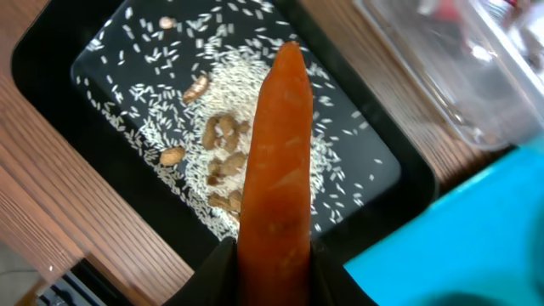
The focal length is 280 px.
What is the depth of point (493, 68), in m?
0.18
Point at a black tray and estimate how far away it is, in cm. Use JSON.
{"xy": [51, 85], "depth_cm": 23.3}
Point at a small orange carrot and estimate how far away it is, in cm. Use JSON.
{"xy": [276, 161], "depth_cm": 8.5}
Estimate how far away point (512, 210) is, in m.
0.22
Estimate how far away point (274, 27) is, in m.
0.20
